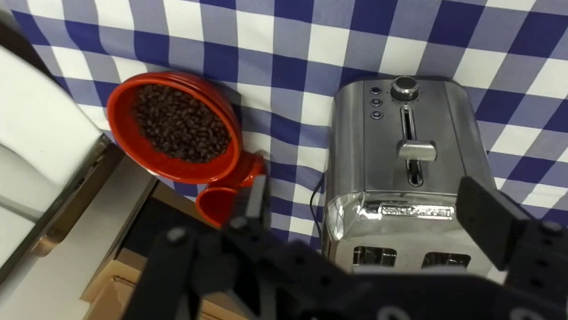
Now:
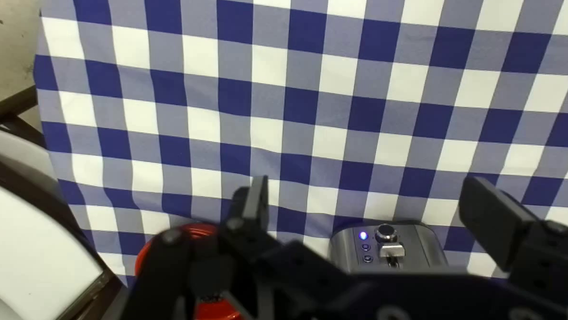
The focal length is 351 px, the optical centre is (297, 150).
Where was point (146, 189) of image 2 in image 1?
[115, 26]
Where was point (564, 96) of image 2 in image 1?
out of view
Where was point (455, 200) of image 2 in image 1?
[501, 54]
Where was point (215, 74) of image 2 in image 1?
out of view
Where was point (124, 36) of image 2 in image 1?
out of view
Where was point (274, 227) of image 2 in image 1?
[269, 79]
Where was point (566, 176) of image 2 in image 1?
out of view
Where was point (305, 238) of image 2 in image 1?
[306, 96]
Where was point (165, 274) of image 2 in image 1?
on the gripper
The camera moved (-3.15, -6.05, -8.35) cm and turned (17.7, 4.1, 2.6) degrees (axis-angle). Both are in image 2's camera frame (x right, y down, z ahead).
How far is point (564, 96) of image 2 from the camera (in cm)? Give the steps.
Match in image 1: out of view, so can't triangulate
Depth by eye ~ 40.4 cm
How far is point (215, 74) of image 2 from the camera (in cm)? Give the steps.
Match in image 1: out of view, so can't triangulate
Depth by eye ~ 41.7 cm
